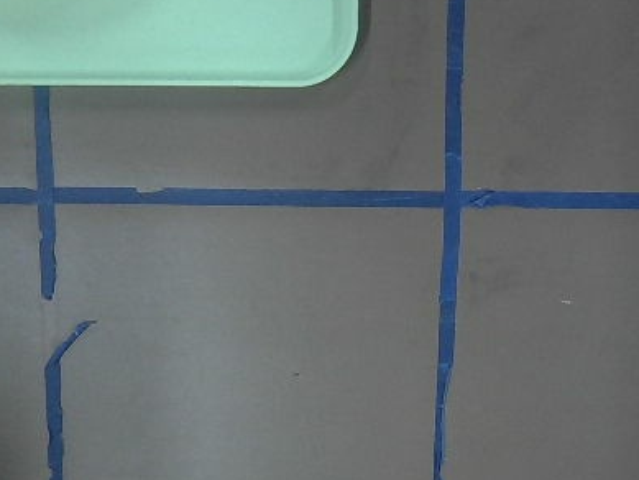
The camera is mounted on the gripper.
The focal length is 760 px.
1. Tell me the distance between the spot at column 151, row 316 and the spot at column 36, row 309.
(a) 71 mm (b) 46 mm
a
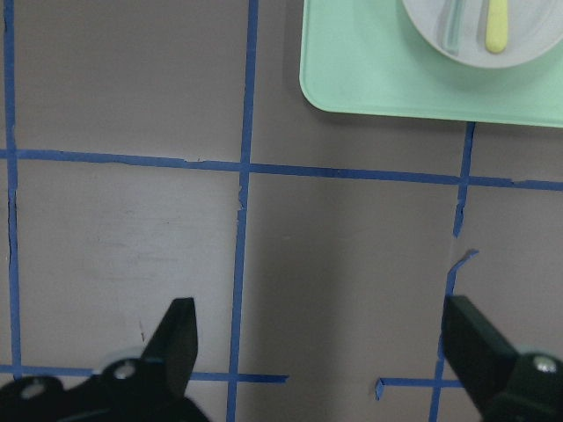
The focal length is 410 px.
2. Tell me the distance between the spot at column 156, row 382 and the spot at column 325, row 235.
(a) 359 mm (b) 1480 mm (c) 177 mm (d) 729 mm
a
